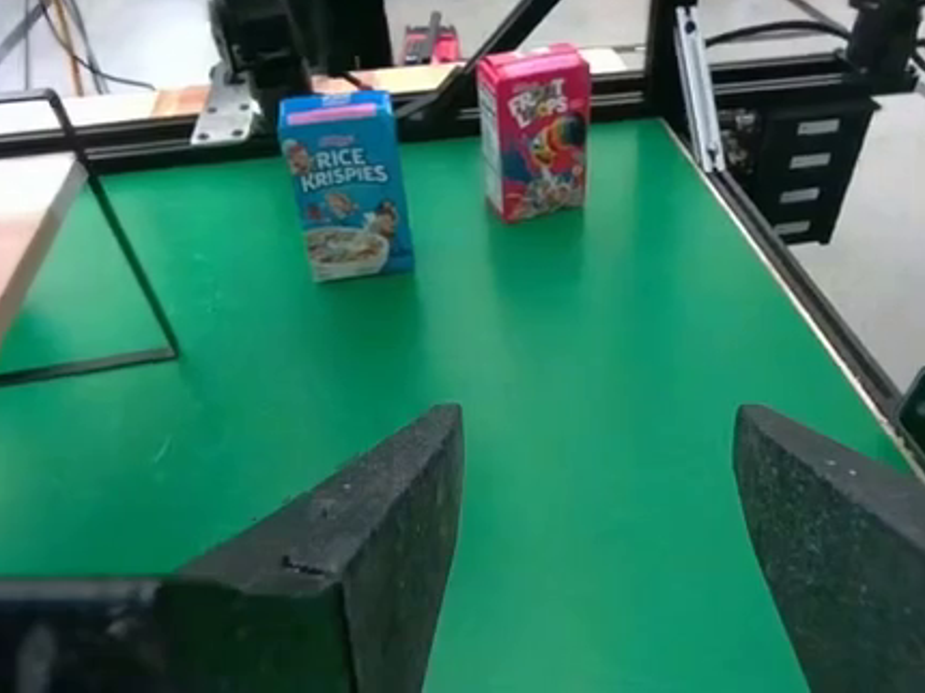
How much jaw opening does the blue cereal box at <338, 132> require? 6.7 centimeters
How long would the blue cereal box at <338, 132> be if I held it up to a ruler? 12.5 centimeters
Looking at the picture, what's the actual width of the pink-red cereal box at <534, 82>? 7.8 centimeters
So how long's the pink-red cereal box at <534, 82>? 12.4 centimeters
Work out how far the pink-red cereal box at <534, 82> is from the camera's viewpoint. 48.9 centimeters
